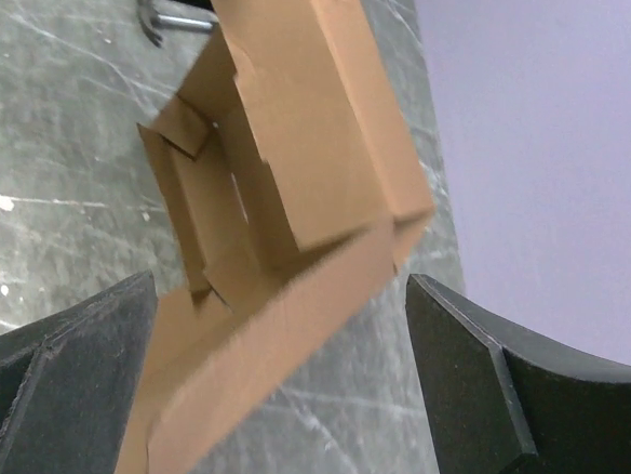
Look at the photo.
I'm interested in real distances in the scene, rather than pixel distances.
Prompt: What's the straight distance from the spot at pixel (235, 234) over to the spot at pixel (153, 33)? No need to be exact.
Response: 0.25 m.

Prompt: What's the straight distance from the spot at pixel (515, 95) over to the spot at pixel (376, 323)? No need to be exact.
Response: 0.36 m.

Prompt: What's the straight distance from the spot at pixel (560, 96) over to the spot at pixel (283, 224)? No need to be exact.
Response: 0.39 m.

